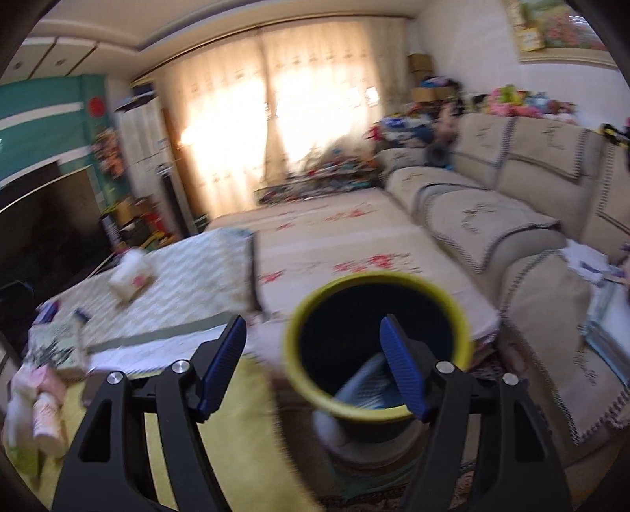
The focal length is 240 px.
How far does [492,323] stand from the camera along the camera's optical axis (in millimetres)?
711

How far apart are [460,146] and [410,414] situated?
82.14 inches

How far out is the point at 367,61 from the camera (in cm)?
200.4

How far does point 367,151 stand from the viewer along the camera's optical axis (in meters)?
2.567

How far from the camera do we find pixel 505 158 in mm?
1099

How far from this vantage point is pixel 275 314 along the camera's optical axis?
1.032 metres

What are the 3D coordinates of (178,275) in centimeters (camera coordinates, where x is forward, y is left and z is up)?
(38.0, 23.5, -2.9)

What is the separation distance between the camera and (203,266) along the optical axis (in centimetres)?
38.3

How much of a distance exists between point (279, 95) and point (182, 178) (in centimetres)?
144.7

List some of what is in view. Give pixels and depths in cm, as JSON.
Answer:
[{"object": "bin", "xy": [293, 355], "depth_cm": 27.1}]

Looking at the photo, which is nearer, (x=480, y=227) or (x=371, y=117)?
(x=480, y=227)

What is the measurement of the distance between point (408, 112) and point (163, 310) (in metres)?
2.808

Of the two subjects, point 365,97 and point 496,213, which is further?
point 365,97

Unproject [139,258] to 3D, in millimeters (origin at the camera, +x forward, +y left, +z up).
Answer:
(360, 315, 0)

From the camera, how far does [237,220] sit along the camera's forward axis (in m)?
2.337

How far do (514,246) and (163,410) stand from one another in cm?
102.5

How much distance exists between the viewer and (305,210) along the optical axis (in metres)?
2.130

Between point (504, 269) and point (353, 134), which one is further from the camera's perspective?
point (353, 134)
